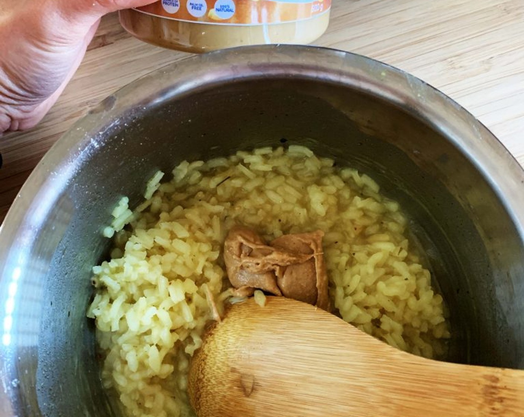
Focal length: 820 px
How long do you think the scoop of peanut butter is?
3.8 cm
